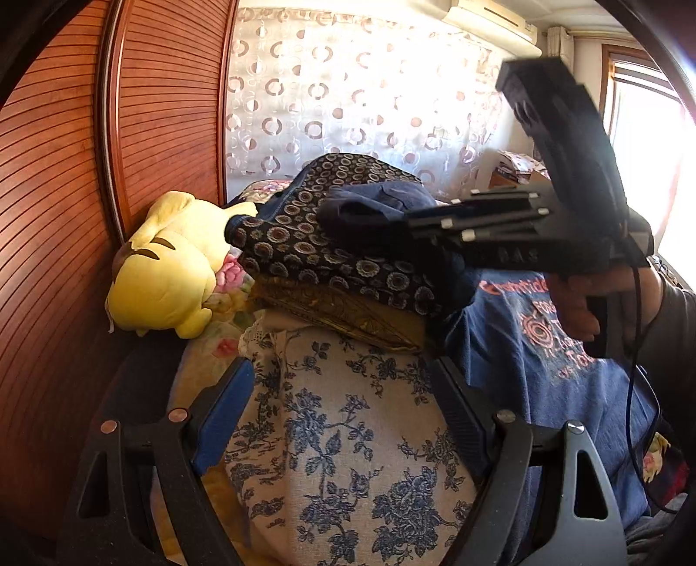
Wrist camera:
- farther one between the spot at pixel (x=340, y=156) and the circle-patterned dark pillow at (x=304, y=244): The spot at pixel (x=340, y=156).
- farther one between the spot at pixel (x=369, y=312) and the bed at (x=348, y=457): The spot at pixel (x=369, y=312).
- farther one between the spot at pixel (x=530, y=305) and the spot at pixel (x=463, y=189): The spot at pixel (x=463, y=189).
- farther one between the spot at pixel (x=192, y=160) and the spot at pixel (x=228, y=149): The spot at pixel (x=228, y=149).
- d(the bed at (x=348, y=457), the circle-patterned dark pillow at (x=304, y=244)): 6.0 in.
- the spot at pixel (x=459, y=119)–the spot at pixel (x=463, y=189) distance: 24.4 in.
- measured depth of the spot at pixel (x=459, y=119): 64.6 in.
